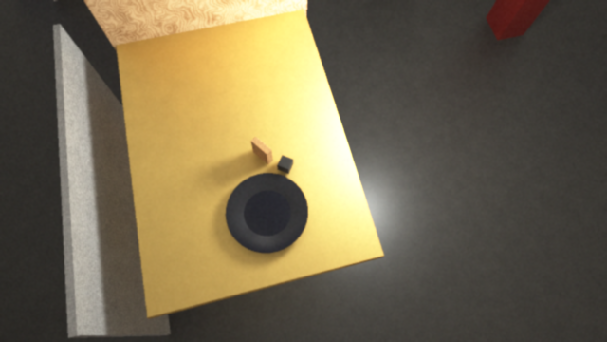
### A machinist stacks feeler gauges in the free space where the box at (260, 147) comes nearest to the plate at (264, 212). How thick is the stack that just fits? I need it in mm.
31 mm.

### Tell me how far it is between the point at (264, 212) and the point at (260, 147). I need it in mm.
183 mm.

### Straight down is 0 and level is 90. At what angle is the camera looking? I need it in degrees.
21°.

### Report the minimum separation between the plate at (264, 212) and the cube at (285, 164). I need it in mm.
16 mm.

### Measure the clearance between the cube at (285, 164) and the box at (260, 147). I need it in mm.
24 mm.

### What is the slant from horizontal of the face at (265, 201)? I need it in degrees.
0°.

